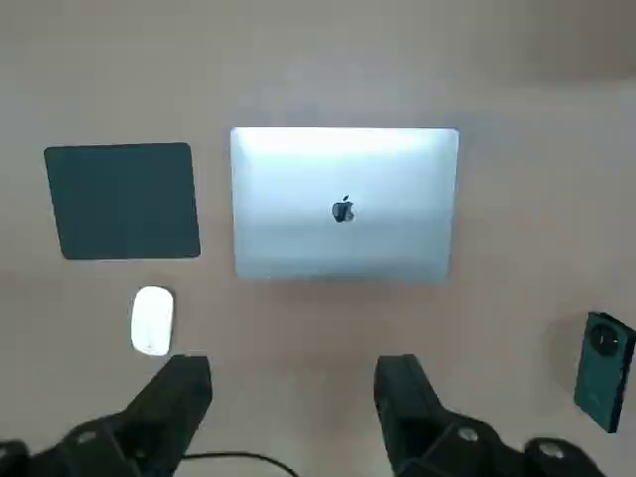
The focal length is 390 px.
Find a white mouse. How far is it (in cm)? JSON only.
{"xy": [153, 307], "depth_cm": 55.7}
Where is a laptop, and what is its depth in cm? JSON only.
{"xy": [334, 203], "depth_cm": 53.4}
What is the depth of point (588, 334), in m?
0.58
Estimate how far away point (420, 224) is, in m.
0.54
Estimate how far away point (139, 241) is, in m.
0.56
